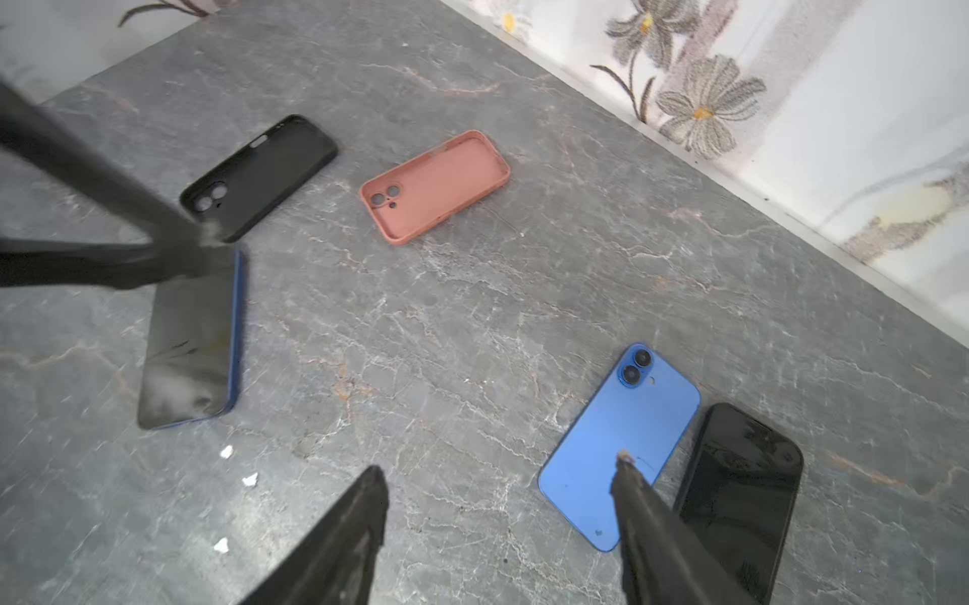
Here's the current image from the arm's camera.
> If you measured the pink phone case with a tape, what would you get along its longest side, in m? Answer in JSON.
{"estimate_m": 0.152}
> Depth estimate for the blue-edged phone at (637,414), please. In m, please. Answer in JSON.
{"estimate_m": 0.286}
